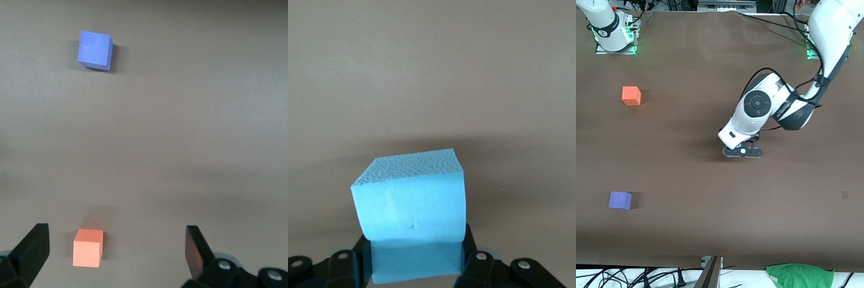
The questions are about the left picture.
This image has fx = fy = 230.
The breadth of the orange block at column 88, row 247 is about 0.07 m.
